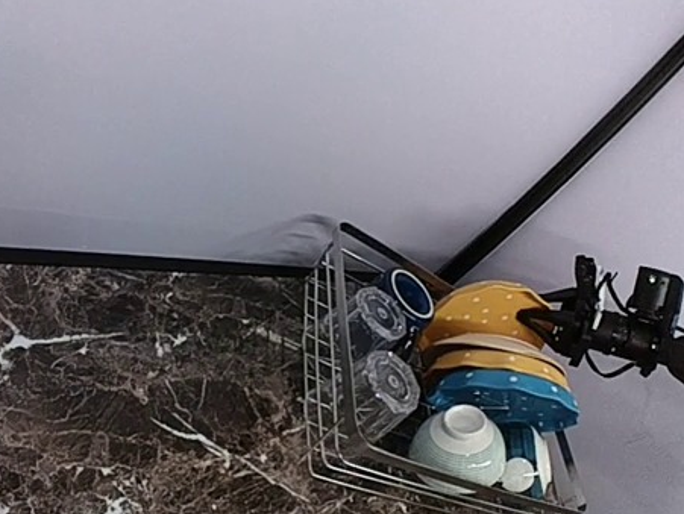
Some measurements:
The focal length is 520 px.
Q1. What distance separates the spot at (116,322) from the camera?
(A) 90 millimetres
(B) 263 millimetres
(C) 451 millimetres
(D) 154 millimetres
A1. C

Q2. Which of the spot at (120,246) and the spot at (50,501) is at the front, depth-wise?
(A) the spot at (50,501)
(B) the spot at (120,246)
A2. A

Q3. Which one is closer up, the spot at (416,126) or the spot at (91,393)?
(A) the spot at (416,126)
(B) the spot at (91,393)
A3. B

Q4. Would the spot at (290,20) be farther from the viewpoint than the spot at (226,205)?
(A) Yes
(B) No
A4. B

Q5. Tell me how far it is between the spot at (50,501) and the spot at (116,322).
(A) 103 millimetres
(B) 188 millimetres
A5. B

